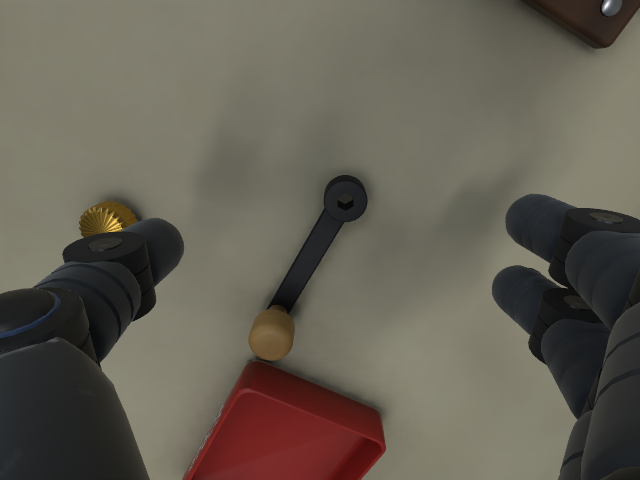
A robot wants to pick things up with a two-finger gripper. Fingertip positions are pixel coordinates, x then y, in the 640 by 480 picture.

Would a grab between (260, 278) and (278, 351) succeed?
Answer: Yes

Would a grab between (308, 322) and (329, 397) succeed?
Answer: No

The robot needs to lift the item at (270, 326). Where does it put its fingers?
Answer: [[239, 307], [313, 323]]

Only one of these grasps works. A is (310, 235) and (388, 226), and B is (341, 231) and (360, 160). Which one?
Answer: B

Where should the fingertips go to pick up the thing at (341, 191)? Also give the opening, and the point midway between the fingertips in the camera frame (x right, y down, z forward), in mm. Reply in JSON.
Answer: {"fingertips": [[305, 199], [387, 192]], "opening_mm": 46, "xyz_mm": [15, -25, 214]}

